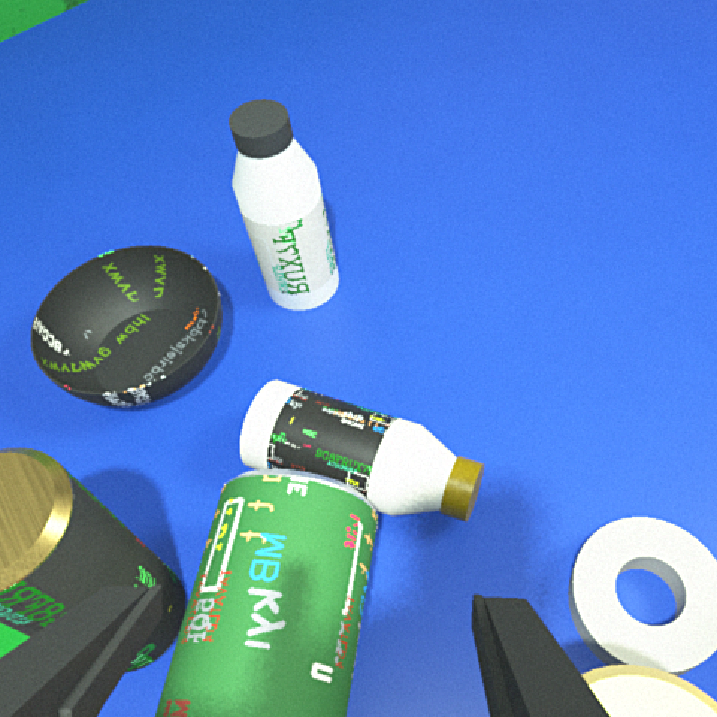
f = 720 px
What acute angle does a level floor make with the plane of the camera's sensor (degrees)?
34
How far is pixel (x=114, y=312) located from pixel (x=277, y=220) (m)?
0.132
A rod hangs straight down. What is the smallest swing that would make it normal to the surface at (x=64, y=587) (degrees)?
90
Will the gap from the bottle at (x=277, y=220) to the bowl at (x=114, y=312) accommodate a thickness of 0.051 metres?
no
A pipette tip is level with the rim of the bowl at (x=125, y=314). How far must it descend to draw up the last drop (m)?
0.037
